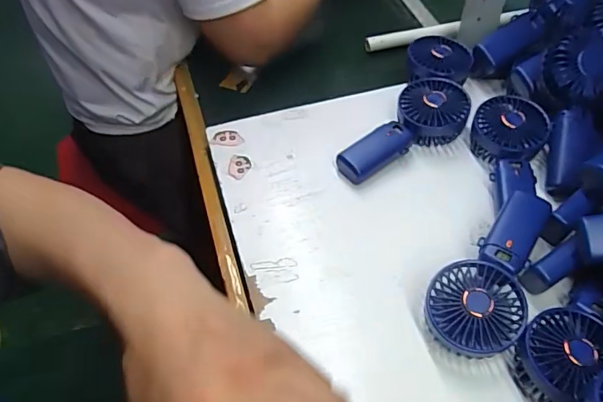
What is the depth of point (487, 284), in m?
0.41
